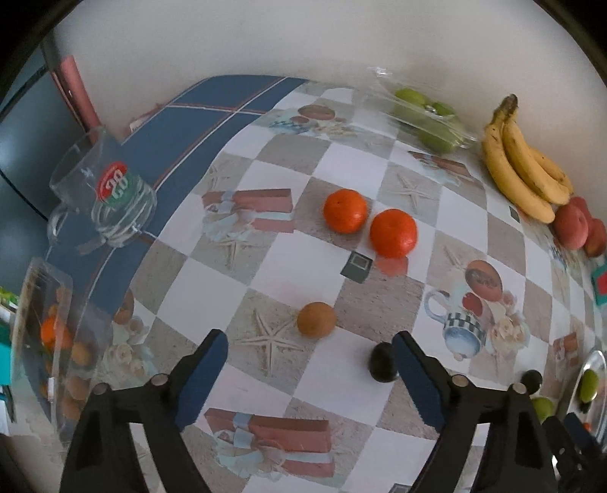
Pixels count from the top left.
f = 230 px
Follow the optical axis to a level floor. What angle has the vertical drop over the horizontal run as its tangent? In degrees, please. 63
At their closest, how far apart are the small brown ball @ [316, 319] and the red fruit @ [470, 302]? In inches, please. 4.8
